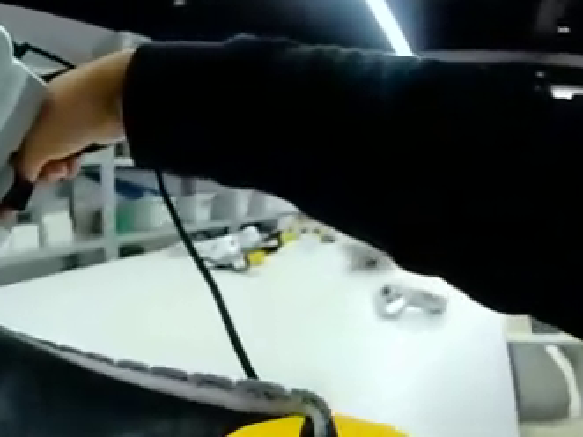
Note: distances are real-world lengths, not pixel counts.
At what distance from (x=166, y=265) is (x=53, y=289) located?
386 millimetres

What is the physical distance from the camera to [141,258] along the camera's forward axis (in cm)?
124.7

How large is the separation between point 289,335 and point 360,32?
4293 millimetres

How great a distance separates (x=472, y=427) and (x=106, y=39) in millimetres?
3760

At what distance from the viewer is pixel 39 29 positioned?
2.25m

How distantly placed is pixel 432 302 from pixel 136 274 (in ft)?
2.52

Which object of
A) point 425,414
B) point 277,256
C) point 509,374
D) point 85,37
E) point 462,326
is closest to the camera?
point 425,414

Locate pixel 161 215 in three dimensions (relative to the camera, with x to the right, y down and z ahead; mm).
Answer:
(-1112, -36, 3071)

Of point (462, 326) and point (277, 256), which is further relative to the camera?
point (277, 256)

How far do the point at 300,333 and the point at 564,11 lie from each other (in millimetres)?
4367

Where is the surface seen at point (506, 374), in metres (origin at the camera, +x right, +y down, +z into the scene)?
(0.248, 0.177, 0.355)

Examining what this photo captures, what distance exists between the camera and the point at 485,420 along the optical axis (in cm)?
27.6

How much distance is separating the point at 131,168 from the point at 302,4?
7.501ft

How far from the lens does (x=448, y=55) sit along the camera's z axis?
4.48 metres

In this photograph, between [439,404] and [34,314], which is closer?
[439,404]

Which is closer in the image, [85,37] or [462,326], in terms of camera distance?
[462,326]

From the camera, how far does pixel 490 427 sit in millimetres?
264

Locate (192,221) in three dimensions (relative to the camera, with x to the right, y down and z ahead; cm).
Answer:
(-90.8, 1.5, 337.5)

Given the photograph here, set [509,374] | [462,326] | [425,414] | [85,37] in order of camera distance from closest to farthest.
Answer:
1. [425,414]
2. [509,374]
3. [462,326]
4. [85,37]

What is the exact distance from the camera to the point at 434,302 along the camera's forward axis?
641 mm

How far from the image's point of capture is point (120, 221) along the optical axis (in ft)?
10.06

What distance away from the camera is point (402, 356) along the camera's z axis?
433 mm

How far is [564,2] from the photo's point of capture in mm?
2579
